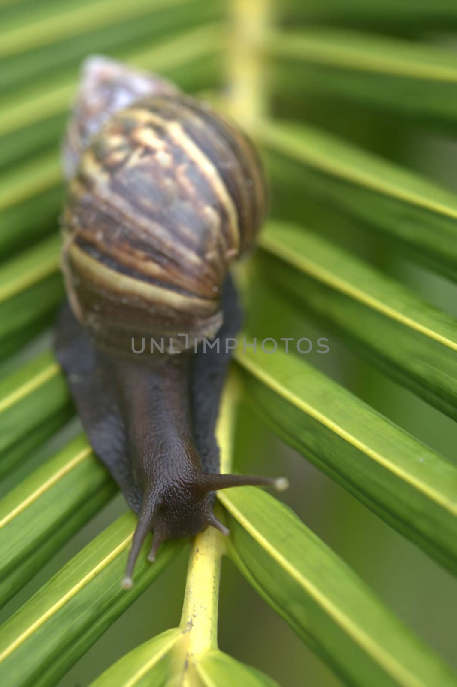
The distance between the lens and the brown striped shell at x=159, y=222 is 15.5 cm.
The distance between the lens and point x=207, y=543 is 14.5 cm.
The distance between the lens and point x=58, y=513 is 14.4 cm.
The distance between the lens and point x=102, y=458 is 15.3 cm.
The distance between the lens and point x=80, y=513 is 14.8 cm.
